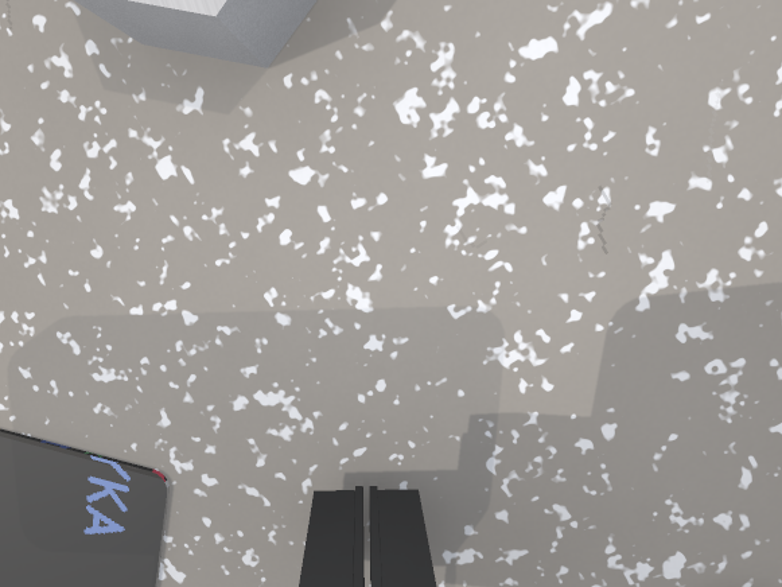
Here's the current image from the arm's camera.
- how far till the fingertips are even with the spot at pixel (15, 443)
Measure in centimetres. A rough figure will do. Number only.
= 1
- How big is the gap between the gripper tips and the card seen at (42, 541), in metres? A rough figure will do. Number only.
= 0.06
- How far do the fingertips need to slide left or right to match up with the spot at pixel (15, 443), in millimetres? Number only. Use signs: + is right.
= -61
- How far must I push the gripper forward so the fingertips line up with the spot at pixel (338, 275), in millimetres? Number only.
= 5
